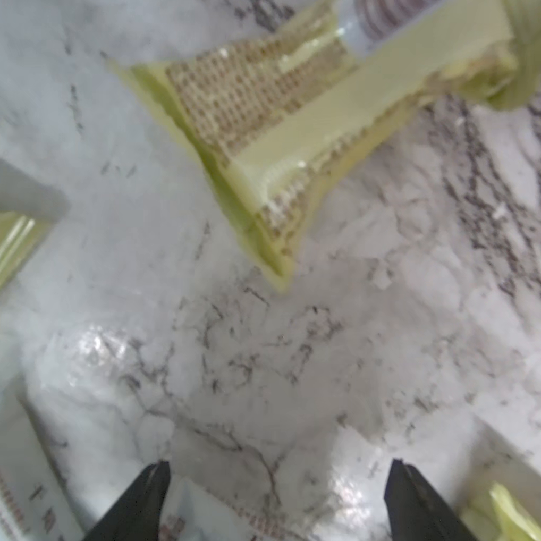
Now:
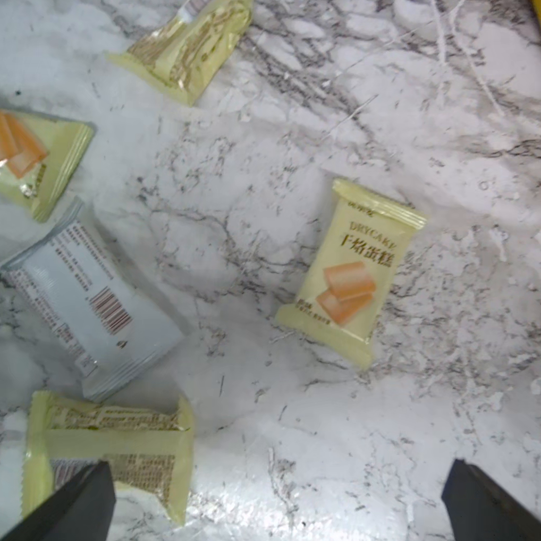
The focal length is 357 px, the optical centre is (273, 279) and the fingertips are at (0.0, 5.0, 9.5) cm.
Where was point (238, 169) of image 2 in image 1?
[331, 377]
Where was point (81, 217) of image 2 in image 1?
out of view
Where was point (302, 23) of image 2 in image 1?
out of view
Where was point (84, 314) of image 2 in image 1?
out of view
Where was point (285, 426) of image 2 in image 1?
out of view
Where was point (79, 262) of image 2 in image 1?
out of view
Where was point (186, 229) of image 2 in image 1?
[202, 458]
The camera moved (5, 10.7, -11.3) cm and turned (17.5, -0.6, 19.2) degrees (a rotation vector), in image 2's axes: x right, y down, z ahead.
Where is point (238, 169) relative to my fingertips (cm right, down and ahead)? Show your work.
Same point in image 1: (331, 377)
Lens distortion: small
Without the rotation = (331, 377) rotated by (-17.5, 0.6, -19.2) degrees = (396, 477)
Shift in y = 477 - 169 = 308 px
Pixels from centre = 477 - 279 = 198 px
Depth = (focal length · move down - pixels from centre · move ahead) / shift = (357 · 10.7 - 198 · (-11.3)) / 308 = (3819.9 - (-2237.4)) / 308 = 6057.3 / 308 = 19.7 cm
Right of the camera ≈ -2.0 cm
Down from the camera ≈ -5.7 cm
From the fingertips = (right, down, depth) - fingertips = (-2.0, -5.7, 19.7) - (0.0, 5.0, 9.5) = (-2.0, -10.7, 10.2) cm
Between the fingers? no
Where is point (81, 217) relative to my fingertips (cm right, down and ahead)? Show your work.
Same point in image 1: out of view, so can't triangulate
Estimated depth ≈ 18.2 cm
Right of the camera ≈ -9.9 cm
Down from the camera ≈ -3.0 cm
From the fingertips = (right, down, depth) - fingertips = (-9.9, -3.0, 18.2) - (0.0, 5.0, 9.5) = (-9.9, -8.0, 8.7) cm
Between the fingers? no
